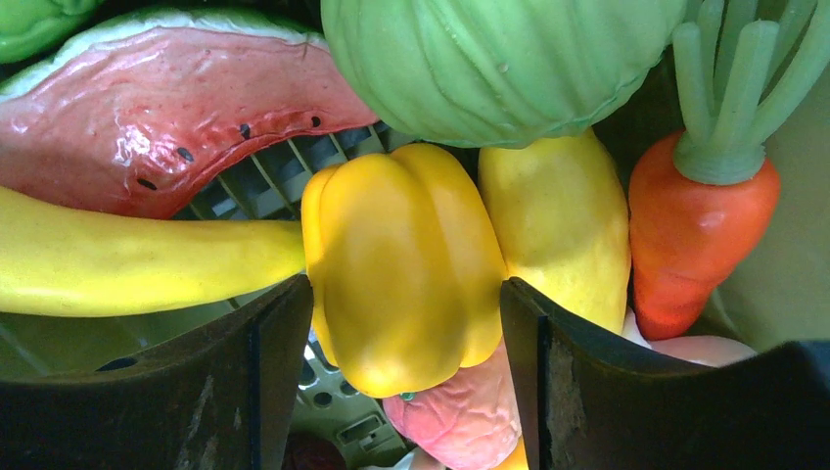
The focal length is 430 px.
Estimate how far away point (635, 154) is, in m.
0.166
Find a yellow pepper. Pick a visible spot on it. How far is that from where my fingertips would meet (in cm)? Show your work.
Where the fingertips would meet: pixel (406, 286), depth: about 14.9 cm
Yellow pepper: pixel (404, 263), depth: about 13.4 cm
Ahead = object depth - fingertip depth = 13.4 - 14.9 = -1.5 cm
Right of the fingertips: about 0.0 cm
Down from the fingertips: about -0.9 cm
Straight-line distance = sqrt(ahead^2 + right^2 + down^2) = sqrt((-1.5)^2 + 0.0^2 + (-0.9)^2) = 1.7 cm
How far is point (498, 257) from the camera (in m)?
0.152
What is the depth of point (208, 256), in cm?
14.6
